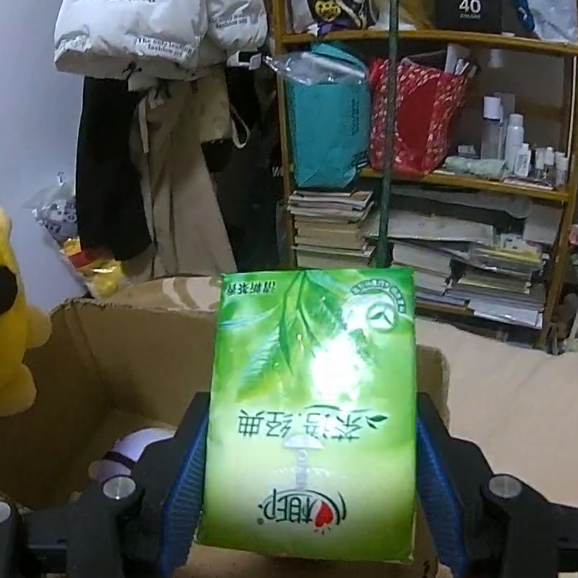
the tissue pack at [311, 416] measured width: 0.05 m
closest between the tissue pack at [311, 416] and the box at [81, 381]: the tissue pack
